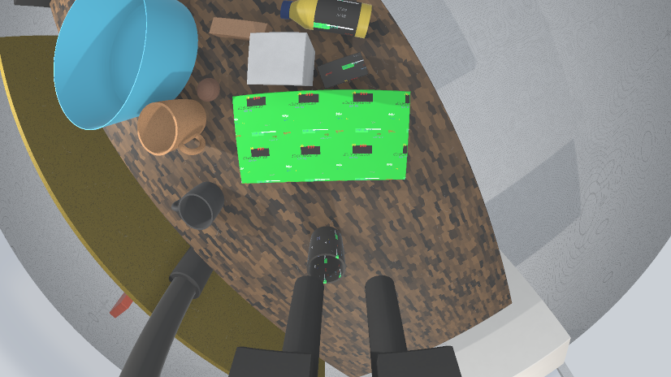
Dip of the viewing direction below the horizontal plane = 68 degrees
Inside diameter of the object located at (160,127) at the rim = 2.9 in
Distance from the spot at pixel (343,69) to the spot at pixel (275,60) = 5.3 in
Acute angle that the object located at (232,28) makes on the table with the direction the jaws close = 16 degrees
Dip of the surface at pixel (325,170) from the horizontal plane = 0 degrees
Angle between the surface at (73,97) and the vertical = 0 degrees
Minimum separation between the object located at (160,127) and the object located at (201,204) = 2.7 in
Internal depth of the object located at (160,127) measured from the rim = 4.1 in
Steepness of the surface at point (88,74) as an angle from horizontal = 89 degrees
